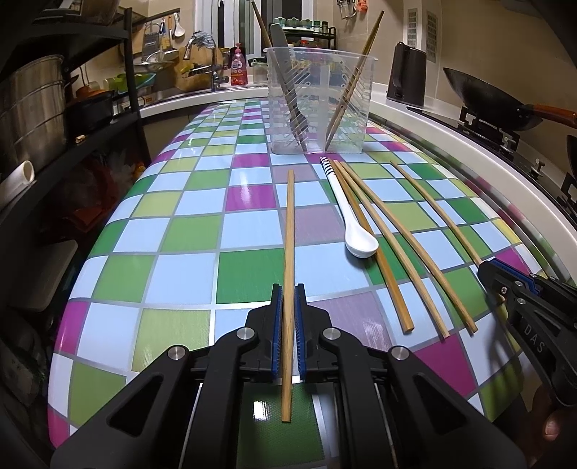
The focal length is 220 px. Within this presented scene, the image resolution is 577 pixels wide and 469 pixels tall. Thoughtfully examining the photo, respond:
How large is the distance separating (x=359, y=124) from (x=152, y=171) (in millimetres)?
306

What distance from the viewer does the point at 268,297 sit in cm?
13.0

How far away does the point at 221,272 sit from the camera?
0.469 feet

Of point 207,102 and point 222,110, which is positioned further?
point 207,102

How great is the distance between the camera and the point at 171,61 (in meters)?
0.858

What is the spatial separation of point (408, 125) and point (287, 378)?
52.0cm

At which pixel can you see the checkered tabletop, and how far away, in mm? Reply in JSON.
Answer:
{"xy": [187, 231], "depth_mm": 172}

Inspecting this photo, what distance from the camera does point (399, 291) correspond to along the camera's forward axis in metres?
0.127

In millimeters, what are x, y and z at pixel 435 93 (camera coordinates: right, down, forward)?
(756, -725, 780)

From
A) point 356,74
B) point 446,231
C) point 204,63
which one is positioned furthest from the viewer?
point 204,63

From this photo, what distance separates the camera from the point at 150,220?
18.1 cm

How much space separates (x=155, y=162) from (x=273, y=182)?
203mm

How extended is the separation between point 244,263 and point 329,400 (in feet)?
0.335

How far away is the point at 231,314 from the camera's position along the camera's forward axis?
0.120m

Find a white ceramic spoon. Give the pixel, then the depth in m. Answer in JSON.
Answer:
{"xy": [355, 231], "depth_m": 0.160}

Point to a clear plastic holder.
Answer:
[319,105]

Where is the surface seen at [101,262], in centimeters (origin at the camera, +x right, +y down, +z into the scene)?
(-16.1, 2.3, 13.8)

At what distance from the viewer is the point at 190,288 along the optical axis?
0.430ft

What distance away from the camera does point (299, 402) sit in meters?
0.084

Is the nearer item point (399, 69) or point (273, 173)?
point (273, 173)

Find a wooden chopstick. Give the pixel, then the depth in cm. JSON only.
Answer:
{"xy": [289, 231], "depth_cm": 17.5}
